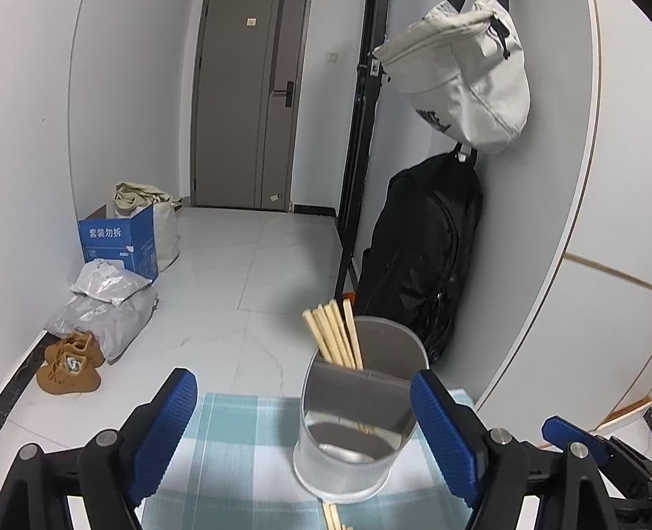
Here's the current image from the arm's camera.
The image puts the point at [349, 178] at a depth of 2186 millimeters.
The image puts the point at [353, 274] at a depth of 1561 millimeters.
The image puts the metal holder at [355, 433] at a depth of 244 millimeters.
